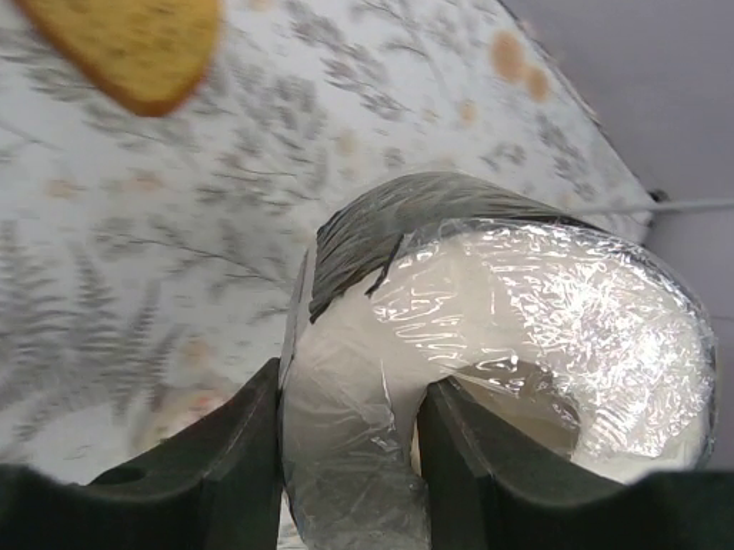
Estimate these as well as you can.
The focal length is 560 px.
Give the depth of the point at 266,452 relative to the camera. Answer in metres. ~0.100 m
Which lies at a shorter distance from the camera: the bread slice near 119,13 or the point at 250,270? the bread slice near 119,13
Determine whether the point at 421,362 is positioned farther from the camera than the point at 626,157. no
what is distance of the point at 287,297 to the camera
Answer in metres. ~0.344 m
